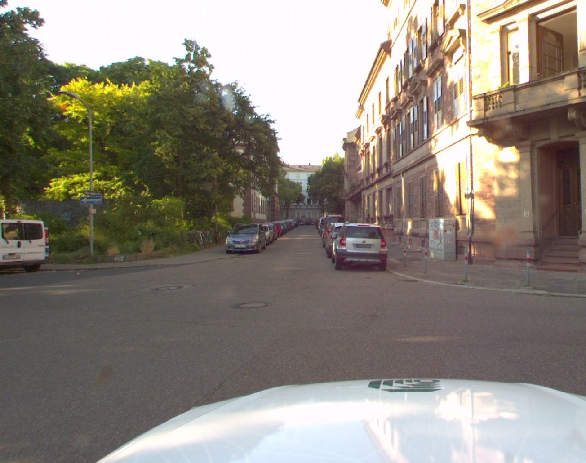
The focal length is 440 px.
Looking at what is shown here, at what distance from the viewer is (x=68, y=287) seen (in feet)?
43.7

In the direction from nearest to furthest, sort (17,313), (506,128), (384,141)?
(17,313) → (506,128) → (384,141)

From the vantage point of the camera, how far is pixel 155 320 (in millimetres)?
7908

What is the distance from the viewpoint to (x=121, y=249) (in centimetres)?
2200

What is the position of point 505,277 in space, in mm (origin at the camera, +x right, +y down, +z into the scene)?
(5920, 1295, 11164)

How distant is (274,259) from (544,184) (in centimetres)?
1205

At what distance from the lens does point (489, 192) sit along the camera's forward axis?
13.8 m

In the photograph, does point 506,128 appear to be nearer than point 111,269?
Yes

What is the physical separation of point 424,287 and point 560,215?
6388 mm

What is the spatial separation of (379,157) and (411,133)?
10981 millimetres

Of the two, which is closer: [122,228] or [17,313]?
[17,313]

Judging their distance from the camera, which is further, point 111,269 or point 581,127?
point 111,269

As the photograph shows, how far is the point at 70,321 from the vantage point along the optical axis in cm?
844

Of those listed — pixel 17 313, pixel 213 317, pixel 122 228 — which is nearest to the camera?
pixel 213 317

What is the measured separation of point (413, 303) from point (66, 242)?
1958 cm

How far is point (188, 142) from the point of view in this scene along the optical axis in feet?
102

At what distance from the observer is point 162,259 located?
72.9 ft

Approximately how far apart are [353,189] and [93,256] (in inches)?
1533

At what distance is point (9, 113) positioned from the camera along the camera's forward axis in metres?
24.0

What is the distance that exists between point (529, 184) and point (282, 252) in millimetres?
15241

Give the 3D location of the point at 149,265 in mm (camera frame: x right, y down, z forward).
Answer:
(-5521, 1348, 19927)

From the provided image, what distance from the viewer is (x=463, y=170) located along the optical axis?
15.2 metres

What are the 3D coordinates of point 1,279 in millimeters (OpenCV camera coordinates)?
(-9076, 1487, 17046)
